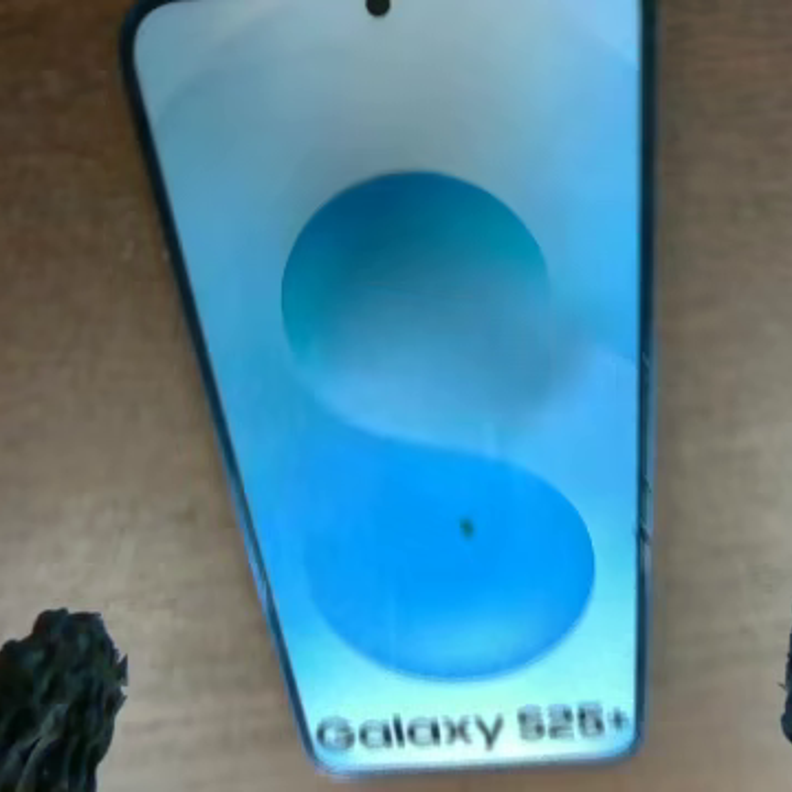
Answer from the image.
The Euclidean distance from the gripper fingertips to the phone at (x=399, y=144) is 7.2 centimeters.
